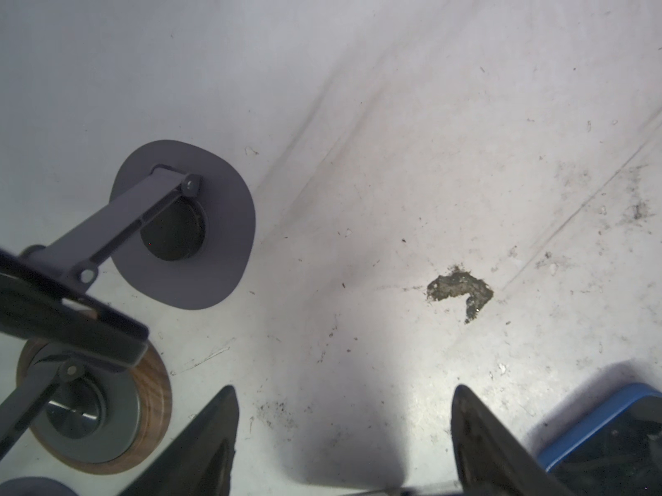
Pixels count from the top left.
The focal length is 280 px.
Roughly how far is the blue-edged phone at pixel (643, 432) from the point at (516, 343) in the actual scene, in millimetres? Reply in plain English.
About 65 mm apart.
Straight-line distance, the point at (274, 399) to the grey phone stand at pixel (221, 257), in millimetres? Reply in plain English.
It's about 80 mm.
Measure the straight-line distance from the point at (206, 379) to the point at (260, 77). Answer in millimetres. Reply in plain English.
roughly 156 mm
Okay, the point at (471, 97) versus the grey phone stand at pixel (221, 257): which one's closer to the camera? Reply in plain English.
That would be the point at (471, 97).
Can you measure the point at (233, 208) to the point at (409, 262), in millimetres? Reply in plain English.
Roughly 96 mm in a straight line.
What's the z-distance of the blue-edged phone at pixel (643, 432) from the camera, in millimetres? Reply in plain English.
Maybe 124 mm.
